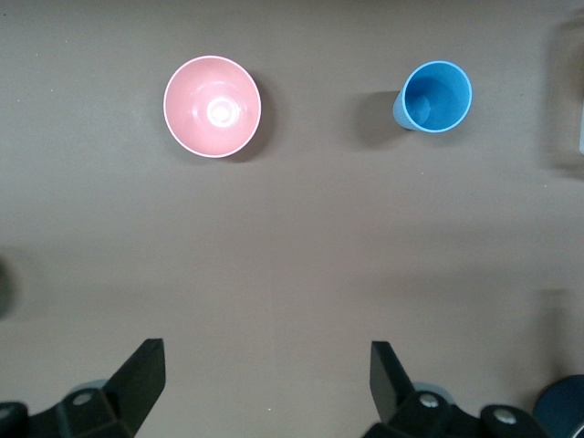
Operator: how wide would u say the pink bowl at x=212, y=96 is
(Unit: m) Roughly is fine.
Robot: That'd be about 0.13 metres.
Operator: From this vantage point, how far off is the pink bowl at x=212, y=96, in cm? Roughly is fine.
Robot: 52 centimetres, roughly.
